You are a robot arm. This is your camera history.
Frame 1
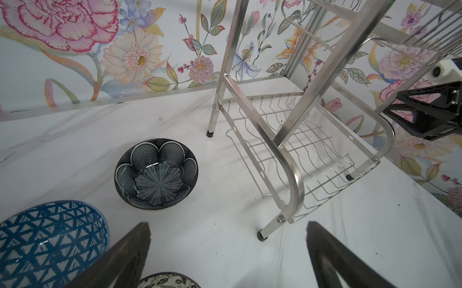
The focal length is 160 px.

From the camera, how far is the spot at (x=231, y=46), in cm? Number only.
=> 26.1
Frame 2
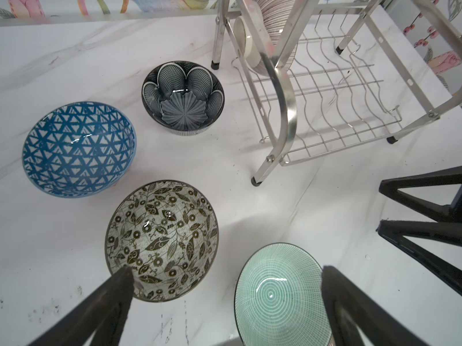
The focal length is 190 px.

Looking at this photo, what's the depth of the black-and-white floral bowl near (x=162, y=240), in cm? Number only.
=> 25.4
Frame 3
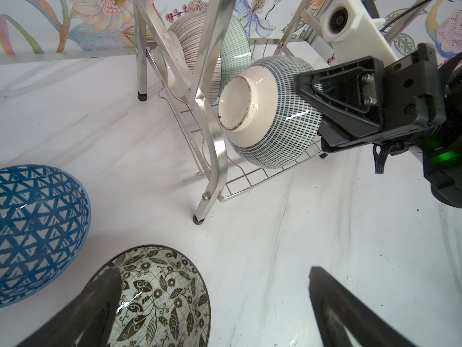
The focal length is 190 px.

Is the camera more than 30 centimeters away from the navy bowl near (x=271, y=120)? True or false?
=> False.
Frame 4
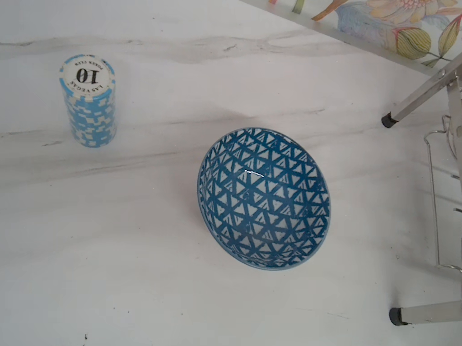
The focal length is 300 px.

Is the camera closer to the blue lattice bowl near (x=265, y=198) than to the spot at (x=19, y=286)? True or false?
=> False.
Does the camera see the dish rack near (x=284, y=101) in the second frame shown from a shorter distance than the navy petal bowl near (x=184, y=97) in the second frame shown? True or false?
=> True.
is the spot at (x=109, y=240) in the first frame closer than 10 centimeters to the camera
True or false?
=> False.
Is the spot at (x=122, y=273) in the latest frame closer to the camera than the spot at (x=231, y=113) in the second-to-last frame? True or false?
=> False.
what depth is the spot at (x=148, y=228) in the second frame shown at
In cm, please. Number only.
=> 25.1
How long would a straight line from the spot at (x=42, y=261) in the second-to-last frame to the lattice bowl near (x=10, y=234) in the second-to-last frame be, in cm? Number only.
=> 4.5
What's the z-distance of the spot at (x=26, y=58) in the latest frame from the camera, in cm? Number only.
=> 29.6
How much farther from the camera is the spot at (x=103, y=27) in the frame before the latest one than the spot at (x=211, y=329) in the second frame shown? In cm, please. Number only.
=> 11.0
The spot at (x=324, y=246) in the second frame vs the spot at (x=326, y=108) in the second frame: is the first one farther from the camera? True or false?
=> False.
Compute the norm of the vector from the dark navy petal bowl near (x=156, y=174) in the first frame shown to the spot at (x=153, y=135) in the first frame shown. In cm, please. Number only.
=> 10.3
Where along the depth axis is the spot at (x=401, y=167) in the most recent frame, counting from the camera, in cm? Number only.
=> 39.0
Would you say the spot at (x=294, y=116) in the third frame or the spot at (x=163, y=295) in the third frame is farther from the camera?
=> spot at (x=163, y=295) in the third frame
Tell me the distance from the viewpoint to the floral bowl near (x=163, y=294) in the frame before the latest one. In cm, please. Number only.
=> 21.4
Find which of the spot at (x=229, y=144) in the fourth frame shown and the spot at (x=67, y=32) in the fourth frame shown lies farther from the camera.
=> spot at (x=67, y=32) in the fourth frame shown
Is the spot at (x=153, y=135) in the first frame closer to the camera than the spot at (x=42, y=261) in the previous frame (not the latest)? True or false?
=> False.
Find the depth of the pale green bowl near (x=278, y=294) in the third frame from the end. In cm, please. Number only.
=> 26.4
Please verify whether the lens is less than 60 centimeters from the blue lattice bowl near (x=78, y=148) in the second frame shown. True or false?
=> True.
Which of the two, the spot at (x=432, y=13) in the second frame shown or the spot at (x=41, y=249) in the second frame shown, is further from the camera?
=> spot at (x=432, y=13) in the second frame shown
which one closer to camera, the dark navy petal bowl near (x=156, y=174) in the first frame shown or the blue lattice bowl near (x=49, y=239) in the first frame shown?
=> blue lattice bowl
